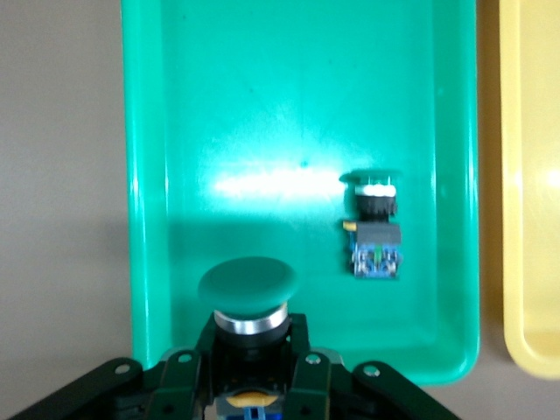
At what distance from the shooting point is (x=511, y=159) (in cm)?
24.7

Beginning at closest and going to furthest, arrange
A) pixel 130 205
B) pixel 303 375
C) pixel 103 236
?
1. pixel 303 375
2. pixel 130 205
3. pixel 103 236

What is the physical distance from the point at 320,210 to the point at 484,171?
133mm

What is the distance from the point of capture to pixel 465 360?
252 millimetres

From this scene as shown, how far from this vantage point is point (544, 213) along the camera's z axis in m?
0.276

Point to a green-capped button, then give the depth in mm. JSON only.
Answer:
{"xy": [248, 294], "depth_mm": 125}

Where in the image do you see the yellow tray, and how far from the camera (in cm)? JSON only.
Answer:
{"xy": [534, 174], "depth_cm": 27.5}

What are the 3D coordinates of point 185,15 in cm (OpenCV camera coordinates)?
(-7.4, -15.0, 25.7)

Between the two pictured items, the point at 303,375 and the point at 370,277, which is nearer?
the point at 303,375

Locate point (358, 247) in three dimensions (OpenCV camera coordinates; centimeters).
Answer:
(5.4, 2.5, 24.0)

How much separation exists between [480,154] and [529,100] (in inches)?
2.53

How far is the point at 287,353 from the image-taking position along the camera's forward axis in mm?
134

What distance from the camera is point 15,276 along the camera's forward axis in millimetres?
251

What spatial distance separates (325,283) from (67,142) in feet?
0.734

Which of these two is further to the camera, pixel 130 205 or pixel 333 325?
pixel 333 325

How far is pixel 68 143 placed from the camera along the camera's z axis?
252 mm

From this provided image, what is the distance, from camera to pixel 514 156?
0.247 metres

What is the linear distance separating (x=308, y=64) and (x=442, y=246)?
7.01 inches

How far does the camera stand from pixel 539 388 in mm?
278
